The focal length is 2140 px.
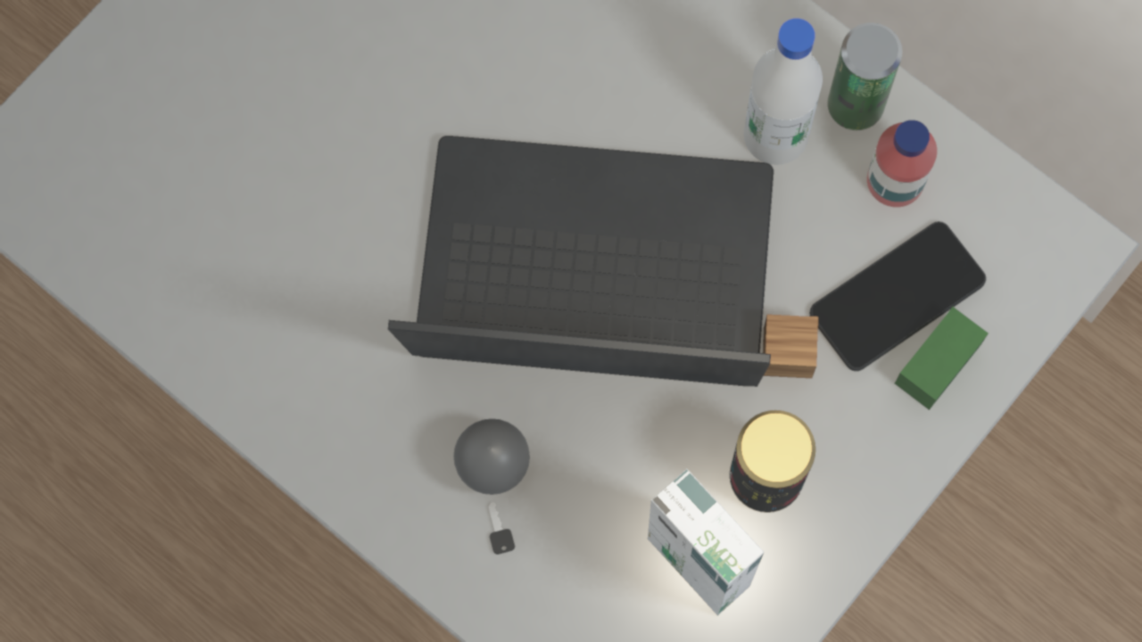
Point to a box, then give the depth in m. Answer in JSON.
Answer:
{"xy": [703, 542], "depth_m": 1.701}

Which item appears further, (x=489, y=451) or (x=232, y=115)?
(x=232, y=115)

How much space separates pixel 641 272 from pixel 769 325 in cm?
13.0

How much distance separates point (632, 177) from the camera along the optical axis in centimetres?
196.6

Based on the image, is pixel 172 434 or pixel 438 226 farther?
pixel 172 434

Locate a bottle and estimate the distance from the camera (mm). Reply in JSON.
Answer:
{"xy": [901, 163], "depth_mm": 1879}

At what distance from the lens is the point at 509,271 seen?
194.3 centimetres

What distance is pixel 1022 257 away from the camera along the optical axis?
1.95 metres

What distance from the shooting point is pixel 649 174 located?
1.97 m

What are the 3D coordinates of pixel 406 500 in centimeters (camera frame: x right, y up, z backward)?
(-14.6, -15.9, -190.0)

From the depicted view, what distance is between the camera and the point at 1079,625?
259.7cm

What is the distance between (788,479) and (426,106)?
1.673 ft

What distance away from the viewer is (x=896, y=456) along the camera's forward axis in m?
1.90

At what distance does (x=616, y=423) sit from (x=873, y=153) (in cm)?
33.5

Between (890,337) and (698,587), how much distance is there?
29.1 cm

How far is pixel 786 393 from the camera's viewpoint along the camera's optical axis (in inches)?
75.60

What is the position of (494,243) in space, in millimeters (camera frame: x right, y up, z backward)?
(-69, 70, -1951)

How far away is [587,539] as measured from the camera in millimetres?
1888
